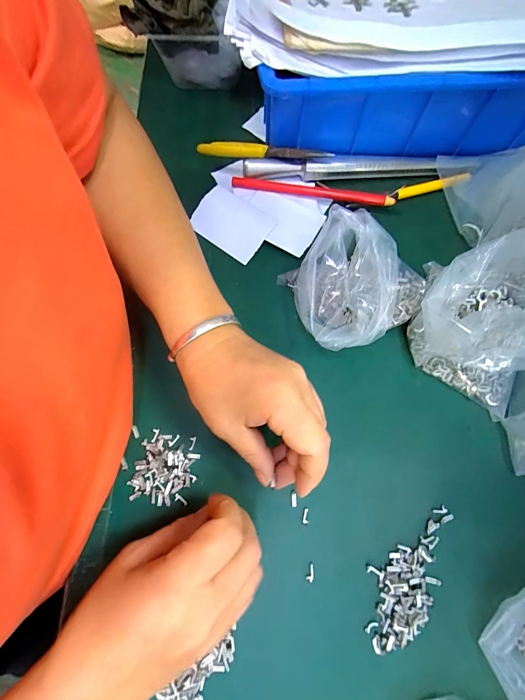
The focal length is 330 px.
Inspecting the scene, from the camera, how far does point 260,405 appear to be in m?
0.184

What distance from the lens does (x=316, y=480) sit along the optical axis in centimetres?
19.4

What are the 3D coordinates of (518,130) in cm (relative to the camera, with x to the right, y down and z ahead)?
(24.5, -21.0, 31.2)

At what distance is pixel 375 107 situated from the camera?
0.282m

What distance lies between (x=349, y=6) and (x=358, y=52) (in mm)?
44

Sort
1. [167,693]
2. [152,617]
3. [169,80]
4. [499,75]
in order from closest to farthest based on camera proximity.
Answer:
[152,617]
[167,693]
[499,75]
[169,80]

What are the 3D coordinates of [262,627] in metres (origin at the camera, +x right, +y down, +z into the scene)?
(0.000, 0.195, 0.229)

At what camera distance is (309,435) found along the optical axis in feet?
0.600

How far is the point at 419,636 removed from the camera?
0.228 meters

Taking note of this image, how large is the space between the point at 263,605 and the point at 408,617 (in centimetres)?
10.2

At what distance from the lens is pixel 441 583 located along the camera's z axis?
0.237 metres

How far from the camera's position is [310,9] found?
26.8 cm

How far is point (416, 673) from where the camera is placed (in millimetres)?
222

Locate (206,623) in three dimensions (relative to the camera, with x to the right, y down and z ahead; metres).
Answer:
(-0.028, 0.139, 0.166)

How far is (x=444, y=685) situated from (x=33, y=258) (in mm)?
358

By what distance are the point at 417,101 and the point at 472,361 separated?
0.739ft

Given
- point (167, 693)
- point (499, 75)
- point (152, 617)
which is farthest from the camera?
point (499, 75)

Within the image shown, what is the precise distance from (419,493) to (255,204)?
0.964ft

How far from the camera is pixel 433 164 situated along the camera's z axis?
0.327 m

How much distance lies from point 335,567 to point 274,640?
0.064 m

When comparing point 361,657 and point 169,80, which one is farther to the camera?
point 169,80

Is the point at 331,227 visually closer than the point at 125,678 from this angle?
No

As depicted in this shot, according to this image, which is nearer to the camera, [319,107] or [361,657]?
[361,657]
